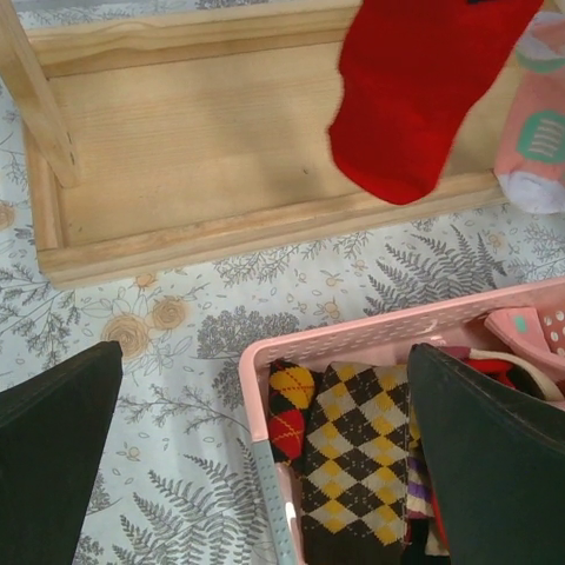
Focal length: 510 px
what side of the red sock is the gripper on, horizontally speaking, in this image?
Left.
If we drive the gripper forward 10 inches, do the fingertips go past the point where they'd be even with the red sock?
Yes.
